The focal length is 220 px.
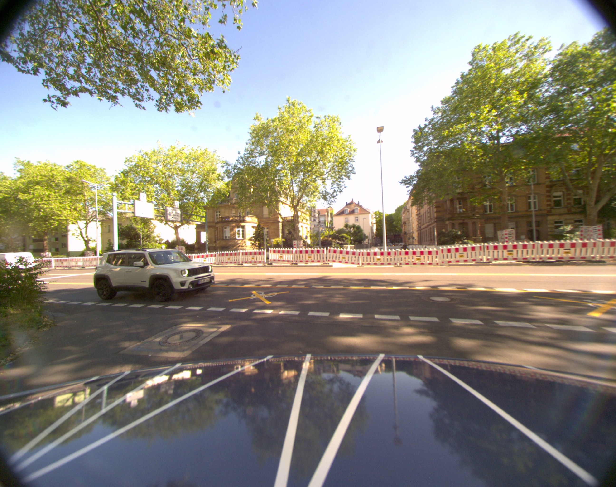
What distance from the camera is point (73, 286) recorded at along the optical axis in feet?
37.3

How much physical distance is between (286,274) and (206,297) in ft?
16.6

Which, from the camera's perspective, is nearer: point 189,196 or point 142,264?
point 142,264

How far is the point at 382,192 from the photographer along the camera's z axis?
573 inches

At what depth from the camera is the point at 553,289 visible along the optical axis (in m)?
6.67

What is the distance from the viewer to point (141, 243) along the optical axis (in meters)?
42.5

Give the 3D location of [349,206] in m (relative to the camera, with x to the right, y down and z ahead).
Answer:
(13.54, -13.13, 72.76)

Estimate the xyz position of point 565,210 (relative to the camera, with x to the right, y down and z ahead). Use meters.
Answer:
(34.40, -4.75, 28.99)

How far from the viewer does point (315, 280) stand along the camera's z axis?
9.69 meters

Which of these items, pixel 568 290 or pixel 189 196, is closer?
pixel 568 290

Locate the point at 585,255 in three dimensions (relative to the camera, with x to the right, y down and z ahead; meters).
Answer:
(25.72, 0.84, 20.14)

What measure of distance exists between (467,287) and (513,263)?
306 inches

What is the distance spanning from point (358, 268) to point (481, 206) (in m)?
28.5

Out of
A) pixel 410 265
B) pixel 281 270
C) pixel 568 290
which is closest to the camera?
pixel 568 290

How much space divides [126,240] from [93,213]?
864 centimetres

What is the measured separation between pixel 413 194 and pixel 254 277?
23.5 meters

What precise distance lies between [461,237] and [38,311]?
36.0 meters

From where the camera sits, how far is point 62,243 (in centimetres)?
5759

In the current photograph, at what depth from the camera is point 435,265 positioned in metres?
12.2

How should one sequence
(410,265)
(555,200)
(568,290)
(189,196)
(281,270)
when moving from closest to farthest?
1. (568,290)
2. (410,265)
3. (281,270)
4. (189,196)
5. (555,200)

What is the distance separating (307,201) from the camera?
3126 centimetres

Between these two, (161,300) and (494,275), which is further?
(494,275)

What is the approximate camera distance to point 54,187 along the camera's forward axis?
37.4 metres
